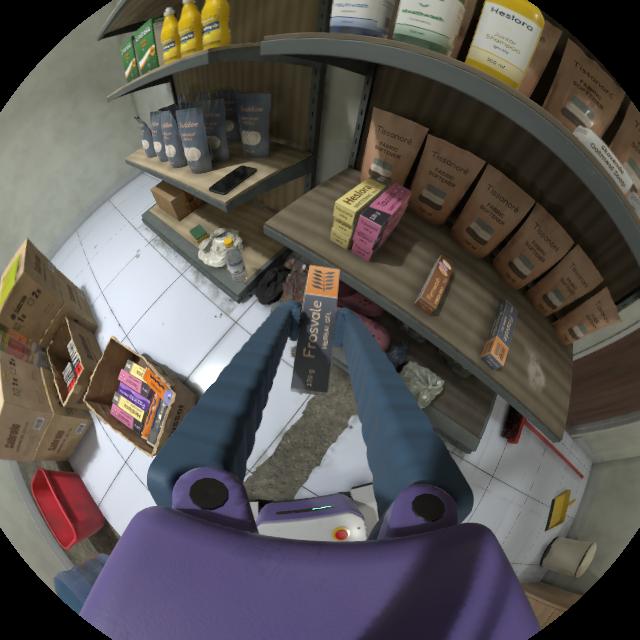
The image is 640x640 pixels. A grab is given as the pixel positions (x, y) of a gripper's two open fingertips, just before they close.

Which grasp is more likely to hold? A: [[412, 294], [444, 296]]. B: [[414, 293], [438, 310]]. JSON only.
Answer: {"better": "A", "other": "off_balance"}

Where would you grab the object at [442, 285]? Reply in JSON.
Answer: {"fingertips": [[422, 276], [445, 292]]}

